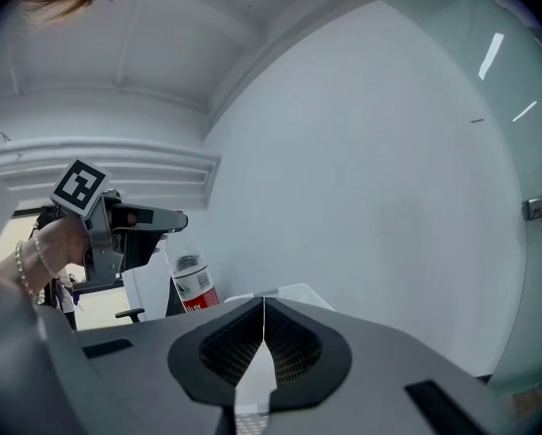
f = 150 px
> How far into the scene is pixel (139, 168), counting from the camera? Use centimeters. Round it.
Roughly 122 centimeters
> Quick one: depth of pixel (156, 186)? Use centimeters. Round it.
Roughly 141 centimeters
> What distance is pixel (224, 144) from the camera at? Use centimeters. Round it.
Roughly 150 centimeters
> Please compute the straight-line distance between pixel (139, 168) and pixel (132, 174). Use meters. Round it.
Roughly 0.12 meters
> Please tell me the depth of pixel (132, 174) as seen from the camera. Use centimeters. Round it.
Roughly 120 centimeters
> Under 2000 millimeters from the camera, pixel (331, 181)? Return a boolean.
True
